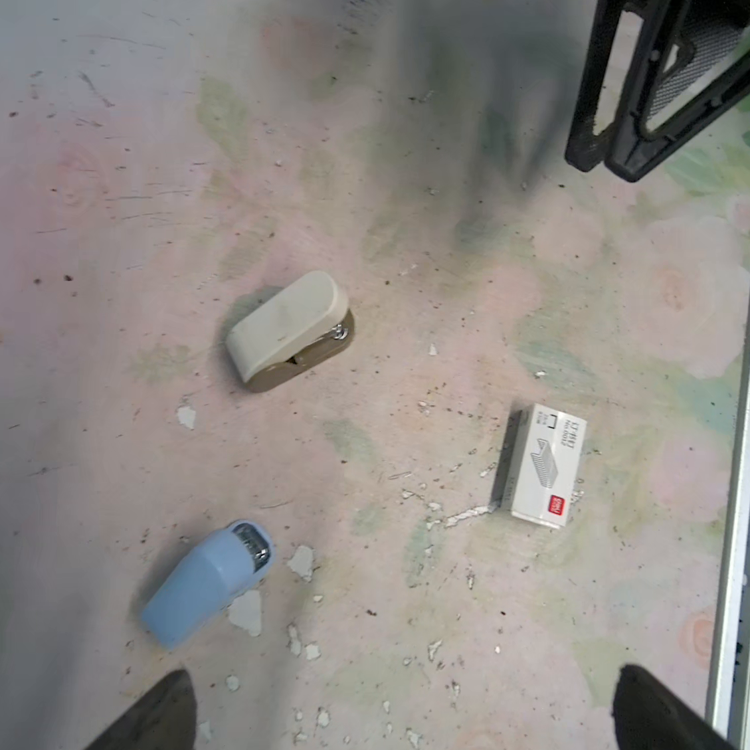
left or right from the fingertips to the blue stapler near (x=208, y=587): left
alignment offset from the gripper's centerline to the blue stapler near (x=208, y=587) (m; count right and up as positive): -0.08, -0.05
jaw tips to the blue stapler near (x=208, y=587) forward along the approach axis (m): 0.08
